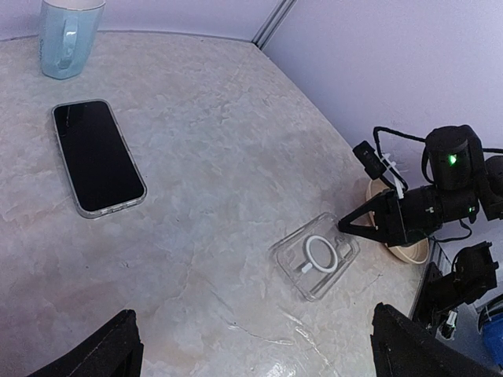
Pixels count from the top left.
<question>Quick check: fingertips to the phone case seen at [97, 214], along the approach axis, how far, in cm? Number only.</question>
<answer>13.5</answer>
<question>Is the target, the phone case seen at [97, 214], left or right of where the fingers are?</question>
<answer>left</answer>
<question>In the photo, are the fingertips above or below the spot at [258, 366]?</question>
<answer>above</answer>
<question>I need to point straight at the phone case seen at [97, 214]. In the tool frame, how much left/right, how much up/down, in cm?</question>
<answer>left 14.5, down 3.5</answer>
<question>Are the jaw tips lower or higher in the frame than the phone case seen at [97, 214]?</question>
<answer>lower</answer>
